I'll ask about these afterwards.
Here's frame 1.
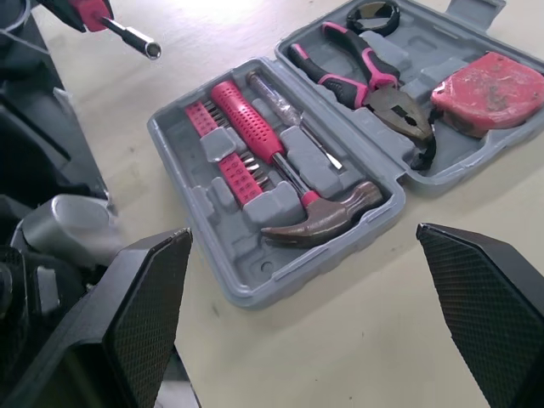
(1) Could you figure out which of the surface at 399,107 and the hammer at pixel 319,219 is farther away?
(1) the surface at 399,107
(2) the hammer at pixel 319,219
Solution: 1
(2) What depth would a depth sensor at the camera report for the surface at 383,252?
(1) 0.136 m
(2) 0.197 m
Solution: 2
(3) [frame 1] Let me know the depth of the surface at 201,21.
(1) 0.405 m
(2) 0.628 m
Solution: 1
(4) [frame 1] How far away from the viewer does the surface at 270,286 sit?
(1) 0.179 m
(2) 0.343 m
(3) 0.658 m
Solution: 1
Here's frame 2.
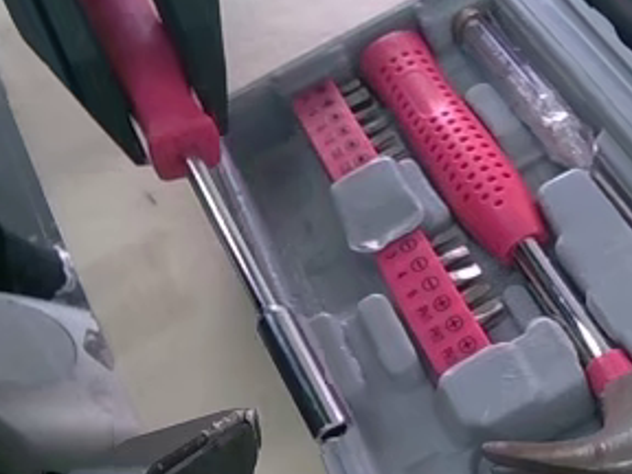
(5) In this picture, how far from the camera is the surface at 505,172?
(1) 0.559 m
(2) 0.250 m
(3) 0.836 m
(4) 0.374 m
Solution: 2
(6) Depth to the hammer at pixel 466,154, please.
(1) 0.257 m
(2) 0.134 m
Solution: 1
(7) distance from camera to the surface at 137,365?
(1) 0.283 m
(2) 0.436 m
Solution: 1
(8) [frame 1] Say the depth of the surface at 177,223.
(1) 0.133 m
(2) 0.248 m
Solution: 2
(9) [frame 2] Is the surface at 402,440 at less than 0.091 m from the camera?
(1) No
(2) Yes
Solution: 1
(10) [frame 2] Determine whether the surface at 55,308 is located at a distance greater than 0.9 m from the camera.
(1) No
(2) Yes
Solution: 1
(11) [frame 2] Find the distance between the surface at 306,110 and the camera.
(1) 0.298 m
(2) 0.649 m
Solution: 1
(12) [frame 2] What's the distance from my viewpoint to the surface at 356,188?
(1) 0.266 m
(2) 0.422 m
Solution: 1
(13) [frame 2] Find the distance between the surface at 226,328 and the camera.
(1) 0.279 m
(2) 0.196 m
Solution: 1
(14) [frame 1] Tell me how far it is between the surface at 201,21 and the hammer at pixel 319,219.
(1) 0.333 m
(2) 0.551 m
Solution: 1
